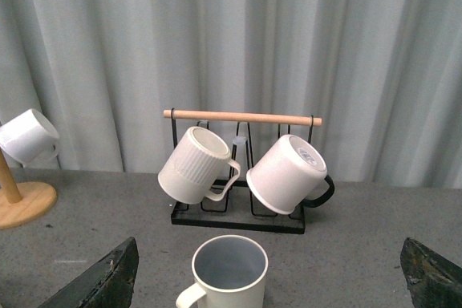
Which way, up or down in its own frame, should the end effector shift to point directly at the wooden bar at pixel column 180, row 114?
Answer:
down
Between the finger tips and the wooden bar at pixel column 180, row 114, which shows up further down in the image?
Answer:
the finger tips
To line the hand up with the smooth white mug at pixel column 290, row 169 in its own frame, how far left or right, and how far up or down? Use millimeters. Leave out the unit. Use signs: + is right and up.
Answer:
64, -144
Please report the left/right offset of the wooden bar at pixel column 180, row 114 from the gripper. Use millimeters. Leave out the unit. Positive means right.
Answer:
-100
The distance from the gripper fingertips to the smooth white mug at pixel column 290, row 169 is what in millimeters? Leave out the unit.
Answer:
343
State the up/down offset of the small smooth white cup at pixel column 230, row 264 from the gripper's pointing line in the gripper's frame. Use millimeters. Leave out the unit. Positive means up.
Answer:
-229
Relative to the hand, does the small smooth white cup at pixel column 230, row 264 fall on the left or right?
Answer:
left
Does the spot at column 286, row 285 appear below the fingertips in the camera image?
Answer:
yes
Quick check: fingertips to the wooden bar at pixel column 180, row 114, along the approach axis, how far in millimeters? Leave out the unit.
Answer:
416
